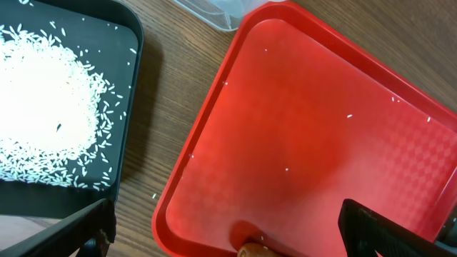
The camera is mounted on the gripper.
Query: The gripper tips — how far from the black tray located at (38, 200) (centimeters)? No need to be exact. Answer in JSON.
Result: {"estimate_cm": 21}
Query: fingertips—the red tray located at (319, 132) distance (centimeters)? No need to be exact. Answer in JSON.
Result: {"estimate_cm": 22}
